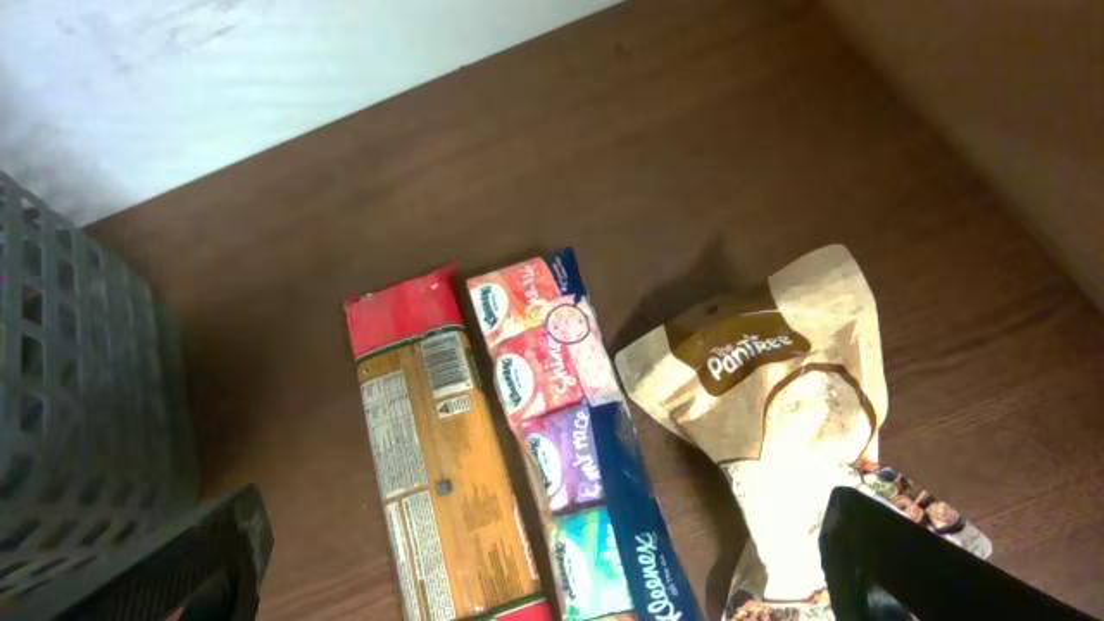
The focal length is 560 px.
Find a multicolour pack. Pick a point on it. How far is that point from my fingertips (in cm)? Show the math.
Where the fingertips would meet: at (545, 514), depth ≈ 9.5 cm
Multicolour pack: at (614, 561), depth ≈ 28.2 cm
Ahead = object depth − fingertip depth = 28.2 − 9.5 = 18.7 cm
Right of the fingertips ≈ 3.5 cm
Down from the fingertips ≈ 9.3 cm
Distance = √(ahead² + right² + down²) = √(18.7² + 3.5² + 9.3²) = 21.2 cm
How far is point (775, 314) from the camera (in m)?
0.314
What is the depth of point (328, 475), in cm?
39.3
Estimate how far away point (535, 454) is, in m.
0.315
